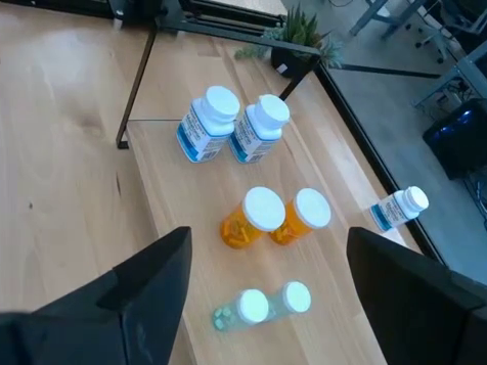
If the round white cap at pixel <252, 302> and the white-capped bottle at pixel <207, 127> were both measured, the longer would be the white-capped bottle.
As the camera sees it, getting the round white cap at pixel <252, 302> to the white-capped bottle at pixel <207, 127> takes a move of 1.8 inches to the left, 6.1 inches up and 3.2 inches forward.
